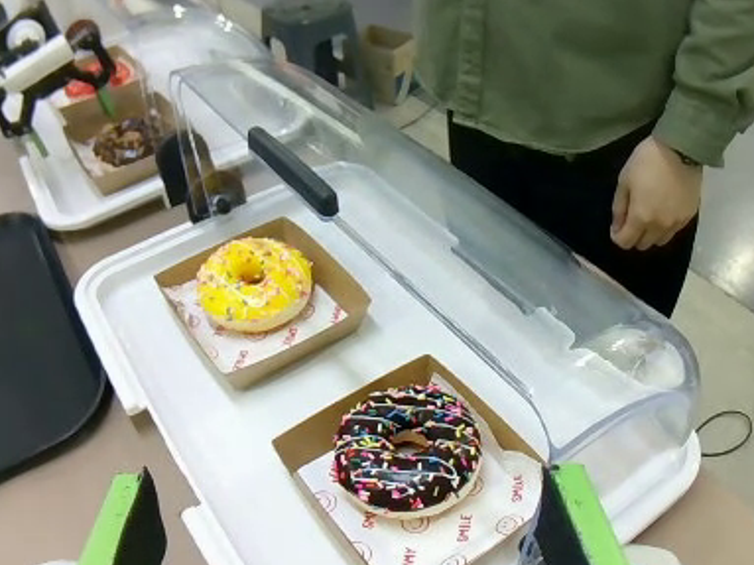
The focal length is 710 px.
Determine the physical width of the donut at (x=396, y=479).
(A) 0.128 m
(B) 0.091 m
B
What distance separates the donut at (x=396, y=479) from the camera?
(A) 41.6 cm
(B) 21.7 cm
A
